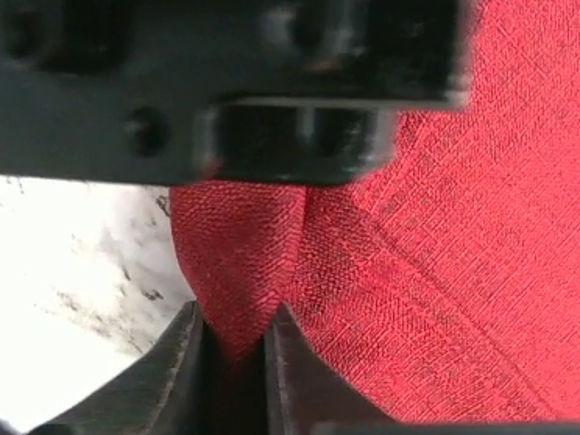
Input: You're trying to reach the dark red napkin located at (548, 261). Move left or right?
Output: right
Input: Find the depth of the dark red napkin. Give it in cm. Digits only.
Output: 17.1
